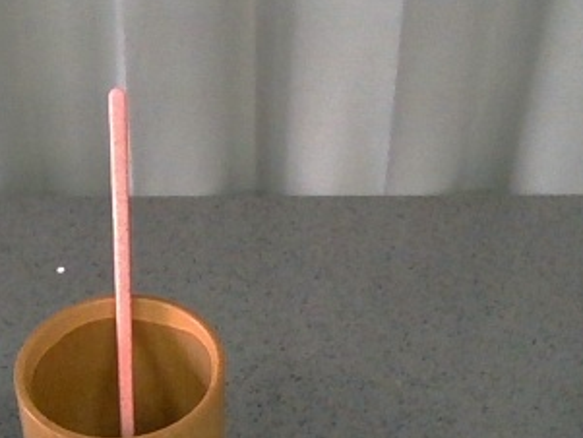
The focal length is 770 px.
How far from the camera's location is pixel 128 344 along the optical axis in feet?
1.054

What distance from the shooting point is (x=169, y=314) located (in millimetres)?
326

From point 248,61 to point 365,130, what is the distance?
0.107m

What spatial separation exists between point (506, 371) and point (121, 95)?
30.4 centimetres

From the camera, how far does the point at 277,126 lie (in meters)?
0.631

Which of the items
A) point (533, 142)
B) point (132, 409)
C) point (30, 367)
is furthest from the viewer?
point (533, 142)

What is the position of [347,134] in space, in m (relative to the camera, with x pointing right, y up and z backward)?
(0.043, 0.068, -0.617)

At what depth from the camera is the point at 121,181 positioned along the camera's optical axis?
316 millimetres

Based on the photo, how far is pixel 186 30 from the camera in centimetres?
55.2

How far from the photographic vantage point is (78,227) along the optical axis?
0.587 m

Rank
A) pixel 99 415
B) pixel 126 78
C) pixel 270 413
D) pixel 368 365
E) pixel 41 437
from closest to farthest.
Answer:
pixel 41 437, pixel 99 415, pixel 270 413, pixel 368 365, pixel 126 78

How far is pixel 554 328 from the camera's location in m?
0.530

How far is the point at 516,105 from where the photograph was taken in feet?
2.115

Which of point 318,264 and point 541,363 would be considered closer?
point 541,363

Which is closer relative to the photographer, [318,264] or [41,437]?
[41,437]

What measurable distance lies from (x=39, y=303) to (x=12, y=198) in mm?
137

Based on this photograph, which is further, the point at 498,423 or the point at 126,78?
the point at 126,78

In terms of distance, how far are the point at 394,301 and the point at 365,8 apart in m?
0.208

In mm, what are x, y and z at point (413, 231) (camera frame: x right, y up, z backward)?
(92, -9, -610)

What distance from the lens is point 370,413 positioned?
0.458 meters

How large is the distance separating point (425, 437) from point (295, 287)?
0.141 m

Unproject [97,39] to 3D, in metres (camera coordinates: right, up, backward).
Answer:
(-0.151, 0.139, -0.579)

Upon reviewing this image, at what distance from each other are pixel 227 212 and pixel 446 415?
9.40 inches
